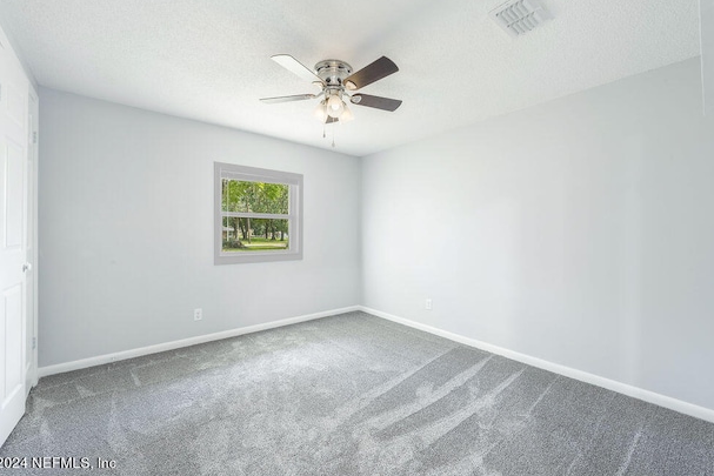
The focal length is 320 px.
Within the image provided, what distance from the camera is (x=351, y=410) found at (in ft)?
7.44

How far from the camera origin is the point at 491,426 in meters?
2.10

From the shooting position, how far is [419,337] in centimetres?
381

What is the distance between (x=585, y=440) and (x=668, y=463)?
380 mm

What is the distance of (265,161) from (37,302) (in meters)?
2.53

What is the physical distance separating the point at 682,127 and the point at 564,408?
219cm

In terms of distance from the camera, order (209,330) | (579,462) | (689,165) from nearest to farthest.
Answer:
(579,462)
(689,165)
(209,330)

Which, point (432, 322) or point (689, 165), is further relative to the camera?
point (432, 322)

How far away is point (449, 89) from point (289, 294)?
3.09m

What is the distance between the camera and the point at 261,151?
158 inches

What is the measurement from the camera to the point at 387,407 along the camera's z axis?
2.31 metres

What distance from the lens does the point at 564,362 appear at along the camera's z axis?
9.39ft

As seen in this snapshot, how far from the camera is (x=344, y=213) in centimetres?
489

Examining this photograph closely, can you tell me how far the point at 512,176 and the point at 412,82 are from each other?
1429 millimetres

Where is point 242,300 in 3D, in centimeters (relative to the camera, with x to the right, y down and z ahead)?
(-139, 75, 389)

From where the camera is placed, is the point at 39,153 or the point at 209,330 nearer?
the point at 39,153

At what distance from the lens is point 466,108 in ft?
10.2

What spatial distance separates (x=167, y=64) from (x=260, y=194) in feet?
6.58

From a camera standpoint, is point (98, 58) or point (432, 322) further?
point (432, 322)

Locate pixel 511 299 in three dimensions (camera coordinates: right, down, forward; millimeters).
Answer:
(1554, 615, 3227)

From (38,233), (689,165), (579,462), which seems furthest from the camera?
(38,233)

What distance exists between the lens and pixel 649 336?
2.42 metres

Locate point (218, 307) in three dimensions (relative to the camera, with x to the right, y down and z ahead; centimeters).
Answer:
(-160, 80, 370)
